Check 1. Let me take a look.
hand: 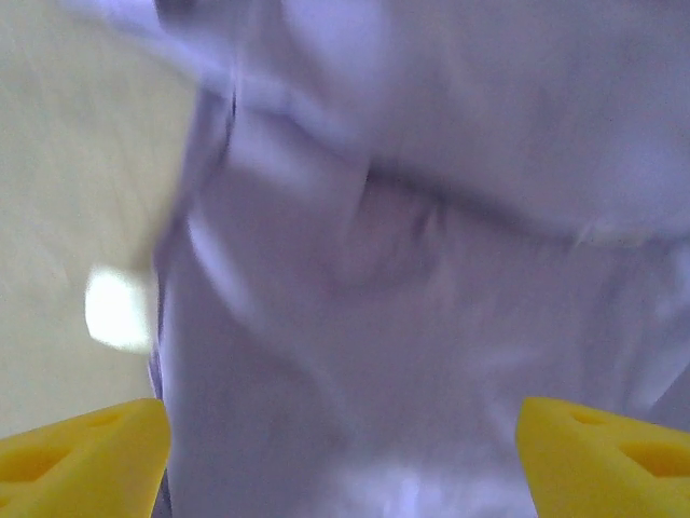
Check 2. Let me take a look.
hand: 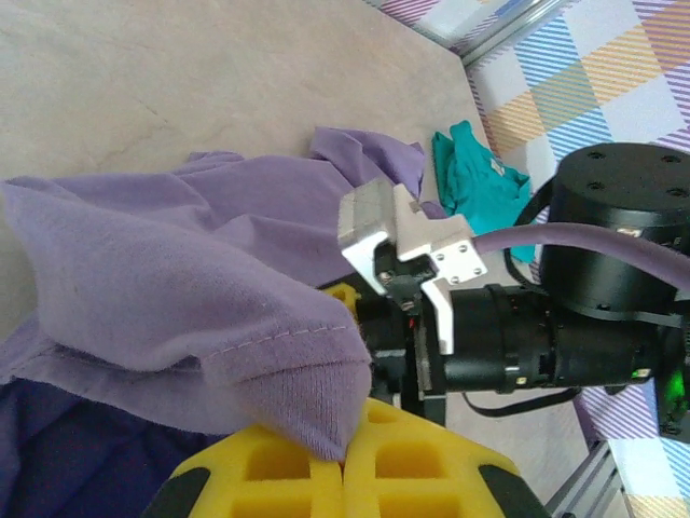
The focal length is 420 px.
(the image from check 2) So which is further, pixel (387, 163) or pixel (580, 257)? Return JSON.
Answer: {"result": "pixel (387, 163)"}
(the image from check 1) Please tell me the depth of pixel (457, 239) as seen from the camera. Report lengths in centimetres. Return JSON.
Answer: {"result_cm": 24.6}
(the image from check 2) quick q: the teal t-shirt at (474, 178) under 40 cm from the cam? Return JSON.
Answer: {"result": false}
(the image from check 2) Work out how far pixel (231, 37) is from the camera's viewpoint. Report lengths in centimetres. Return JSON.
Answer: {"result_cm": 39.6}
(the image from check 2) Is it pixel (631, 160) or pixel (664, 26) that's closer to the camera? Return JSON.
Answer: {"result": "pixel (631, 160)"}
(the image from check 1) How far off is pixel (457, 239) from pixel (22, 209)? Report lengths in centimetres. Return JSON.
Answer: {"result_cm": 21.5}
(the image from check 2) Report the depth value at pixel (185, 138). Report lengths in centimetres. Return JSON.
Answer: {"result_cm": 32.9}
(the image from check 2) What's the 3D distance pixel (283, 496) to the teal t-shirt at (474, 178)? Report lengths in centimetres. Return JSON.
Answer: {"result_cm": 56.0}
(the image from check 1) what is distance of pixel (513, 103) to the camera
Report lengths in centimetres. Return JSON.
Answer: {"result_cm": 26.0}
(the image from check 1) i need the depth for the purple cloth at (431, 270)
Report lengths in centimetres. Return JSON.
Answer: {"result_cm": 24.0}
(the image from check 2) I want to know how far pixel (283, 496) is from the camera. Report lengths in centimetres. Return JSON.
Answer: {"result_cm": 5.8}
